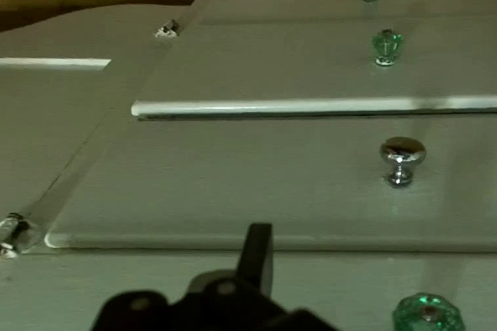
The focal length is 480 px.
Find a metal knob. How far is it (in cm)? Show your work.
Position in the image: (401, 150)
Endpoints: (403, 137), (403, 186)
Size in pixels = 186 − 137 = 49 px
Physical size ≈ 3.4 cm
Depth = focal length × physical size ÷ size in pixels = 480 × 3.4 ÷ 49 = 33.3 cm
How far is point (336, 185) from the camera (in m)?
0.34
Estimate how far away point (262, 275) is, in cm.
13.1
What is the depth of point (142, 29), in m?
0.63
